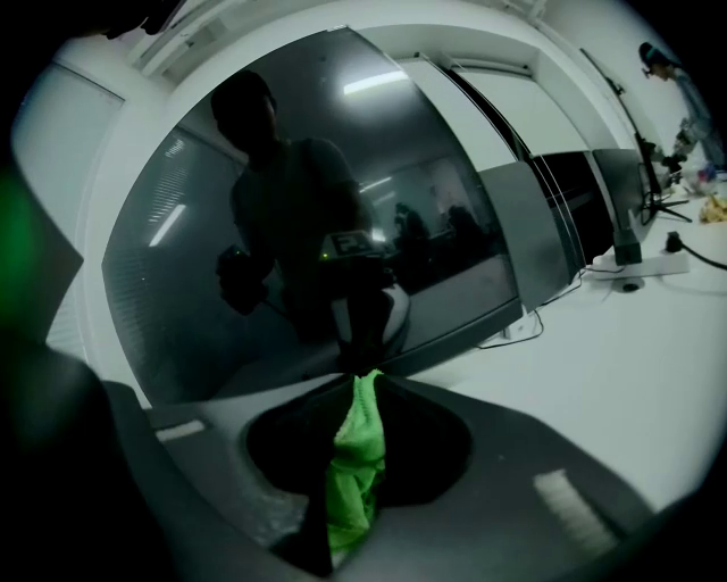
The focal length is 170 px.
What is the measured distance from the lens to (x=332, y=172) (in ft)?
0.34

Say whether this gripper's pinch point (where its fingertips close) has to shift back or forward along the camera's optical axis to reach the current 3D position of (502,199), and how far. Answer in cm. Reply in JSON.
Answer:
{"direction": "forward", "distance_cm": 9.5}

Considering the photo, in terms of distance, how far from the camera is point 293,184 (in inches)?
4.22

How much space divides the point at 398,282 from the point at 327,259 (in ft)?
0.17

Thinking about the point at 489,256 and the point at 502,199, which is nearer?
the point at 489,256

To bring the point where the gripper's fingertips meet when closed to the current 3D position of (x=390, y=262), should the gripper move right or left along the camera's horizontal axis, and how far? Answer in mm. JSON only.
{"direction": "right", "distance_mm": 25}

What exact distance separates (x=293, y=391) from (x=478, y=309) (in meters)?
0.13

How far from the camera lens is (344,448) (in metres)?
0.08

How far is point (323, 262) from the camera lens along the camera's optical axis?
0.11 meters

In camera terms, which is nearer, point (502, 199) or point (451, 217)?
point (451, 217)

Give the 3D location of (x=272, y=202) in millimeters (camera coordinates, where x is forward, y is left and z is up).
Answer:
(109, 67, 63)

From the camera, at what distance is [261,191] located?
0.11 meters

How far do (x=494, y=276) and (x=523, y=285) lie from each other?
0.577ft

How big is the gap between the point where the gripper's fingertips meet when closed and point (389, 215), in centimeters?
10.5

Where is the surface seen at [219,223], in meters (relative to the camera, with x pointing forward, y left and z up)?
(0.112, 0.119, 0.055)

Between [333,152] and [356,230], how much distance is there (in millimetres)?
61

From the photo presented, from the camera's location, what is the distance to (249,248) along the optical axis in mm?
114

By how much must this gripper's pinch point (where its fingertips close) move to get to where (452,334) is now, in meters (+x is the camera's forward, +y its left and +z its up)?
(0.009, -0.073, 0.020)

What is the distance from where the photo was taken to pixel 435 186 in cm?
10.4

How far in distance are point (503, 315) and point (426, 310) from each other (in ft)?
0.22

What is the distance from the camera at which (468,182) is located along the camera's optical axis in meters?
0.10

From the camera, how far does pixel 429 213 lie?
107mm

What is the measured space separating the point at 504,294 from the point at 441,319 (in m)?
0.06

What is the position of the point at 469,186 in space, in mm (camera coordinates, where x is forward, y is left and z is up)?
(103, -78, 75)
